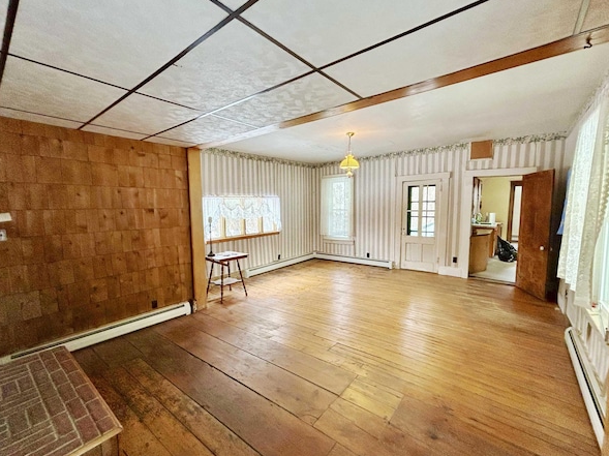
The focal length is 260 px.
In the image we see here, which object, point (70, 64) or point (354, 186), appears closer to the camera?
point (70, 64)

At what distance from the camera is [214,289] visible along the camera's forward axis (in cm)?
481

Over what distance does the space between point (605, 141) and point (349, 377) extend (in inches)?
101

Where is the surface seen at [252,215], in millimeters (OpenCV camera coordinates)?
(-1087, -265, 5493)

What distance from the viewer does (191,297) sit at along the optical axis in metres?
3.82

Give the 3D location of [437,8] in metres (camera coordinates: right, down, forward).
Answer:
(0.56, -0.91, 1.05)

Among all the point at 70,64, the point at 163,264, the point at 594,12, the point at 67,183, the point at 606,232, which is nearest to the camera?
the point at 594,12

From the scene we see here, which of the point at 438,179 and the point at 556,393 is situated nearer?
the point at 556,393

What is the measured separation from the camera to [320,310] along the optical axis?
3.70 meters

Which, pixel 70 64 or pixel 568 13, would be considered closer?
pixel 568 13

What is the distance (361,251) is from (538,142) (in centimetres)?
392

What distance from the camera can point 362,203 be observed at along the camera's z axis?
6331 mm

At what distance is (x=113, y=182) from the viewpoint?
120 inches

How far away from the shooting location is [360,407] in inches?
75.7

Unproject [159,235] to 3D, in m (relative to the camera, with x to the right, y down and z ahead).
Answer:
(-1.92, 0.10, 3.47)

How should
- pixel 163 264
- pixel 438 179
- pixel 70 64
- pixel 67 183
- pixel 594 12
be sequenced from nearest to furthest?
pixel 594 12, pixel 70 64, pixel 67 183, pixel 163 264, pixel 438 179

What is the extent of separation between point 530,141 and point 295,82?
4674 millimetres

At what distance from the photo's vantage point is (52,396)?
1.75 m

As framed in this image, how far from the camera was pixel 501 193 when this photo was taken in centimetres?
808

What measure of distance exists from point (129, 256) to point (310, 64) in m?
3.07

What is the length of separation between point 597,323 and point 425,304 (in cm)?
201

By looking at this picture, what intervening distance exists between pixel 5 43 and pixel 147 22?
2.55ft

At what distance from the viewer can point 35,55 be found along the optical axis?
139cm
